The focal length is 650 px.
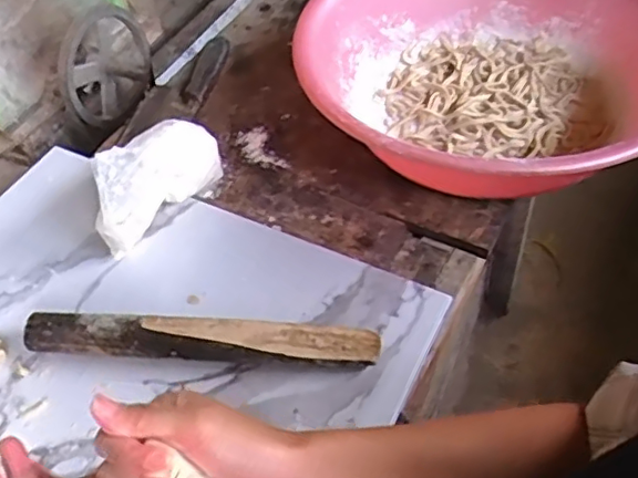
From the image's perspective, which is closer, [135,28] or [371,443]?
[371,443]

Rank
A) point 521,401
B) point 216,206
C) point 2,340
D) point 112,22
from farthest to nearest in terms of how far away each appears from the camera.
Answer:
point 521,401 > point 112,22 > point 216,206 > point 2,340

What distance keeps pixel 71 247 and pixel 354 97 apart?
0.349m

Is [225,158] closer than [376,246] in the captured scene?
No

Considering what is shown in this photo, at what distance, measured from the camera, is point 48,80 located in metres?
1.102

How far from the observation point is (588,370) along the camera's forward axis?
61.55 inches

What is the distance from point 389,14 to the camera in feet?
2.627

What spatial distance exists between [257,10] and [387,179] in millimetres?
398

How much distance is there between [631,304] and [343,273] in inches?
54.52

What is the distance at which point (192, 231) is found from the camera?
67.7 centimetres

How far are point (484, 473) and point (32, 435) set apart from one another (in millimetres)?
382

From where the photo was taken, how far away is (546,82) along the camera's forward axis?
0.757 m

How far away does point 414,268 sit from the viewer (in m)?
0.664

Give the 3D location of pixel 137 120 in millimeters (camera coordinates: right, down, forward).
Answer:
(-219, -145, 793)

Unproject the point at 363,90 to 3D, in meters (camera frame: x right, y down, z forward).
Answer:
(0.054, -0.178, 0.766)

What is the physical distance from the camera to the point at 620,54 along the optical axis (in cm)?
73.1

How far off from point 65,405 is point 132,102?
2.294 feet

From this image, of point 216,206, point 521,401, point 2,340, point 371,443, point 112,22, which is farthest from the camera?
point 521,401

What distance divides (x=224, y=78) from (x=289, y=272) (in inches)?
12.54

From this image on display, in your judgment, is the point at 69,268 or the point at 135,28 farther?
the point at 135,28

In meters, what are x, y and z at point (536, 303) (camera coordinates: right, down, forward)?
(0.537, 0.159, 1.577)

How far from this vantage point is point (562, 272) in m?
1.678

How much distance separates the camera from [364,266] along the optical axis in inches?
24.47
